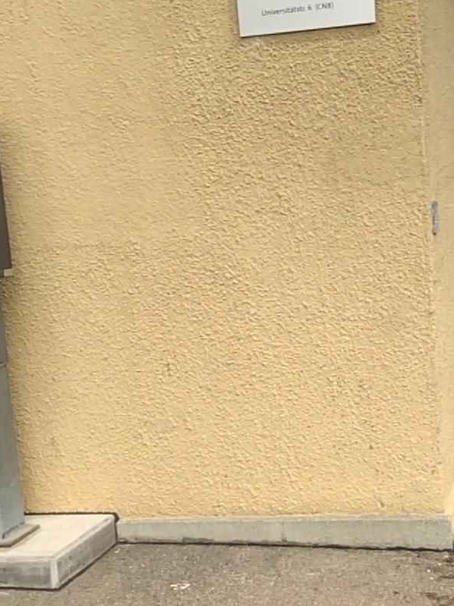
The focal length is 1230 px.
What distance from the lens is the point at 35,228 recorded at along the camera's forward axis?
4.84 metres

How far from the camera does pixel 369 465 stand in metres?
4.62

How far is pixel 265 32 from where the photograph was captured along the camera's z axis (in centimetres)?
450

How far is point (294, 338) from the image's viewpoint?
462 centimetres

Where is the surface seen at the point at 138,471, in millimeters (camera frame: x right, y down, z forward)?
(-348, 664, 4840)

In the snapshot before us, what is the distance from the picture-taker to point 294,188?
4560mm

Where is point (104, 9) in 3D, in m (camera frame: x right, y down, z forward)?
(-0.45, -1.09, 4.67)

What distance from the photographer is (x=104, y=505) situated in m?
4.89

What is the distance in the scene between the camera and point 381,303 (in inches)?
178

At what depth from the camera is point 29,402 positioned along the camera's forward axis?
4.93 metres

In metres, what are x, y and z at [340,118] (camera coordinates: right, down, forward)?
(0.41, -0.67, 4.49)

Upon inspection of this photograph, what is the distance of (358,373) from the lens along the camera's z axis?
15.0ft
